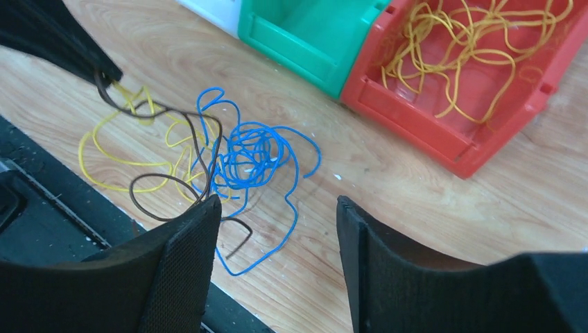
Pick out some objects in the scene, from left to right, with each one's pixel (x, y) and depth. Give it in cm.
blue string: [256, 150]; 28.4 cm
green plastic bin: [320, 41]; 30.7 cm
red plastic bin: [462, 146]; 21.7 cm
yellow string: [466, 25]; 28.4 cm

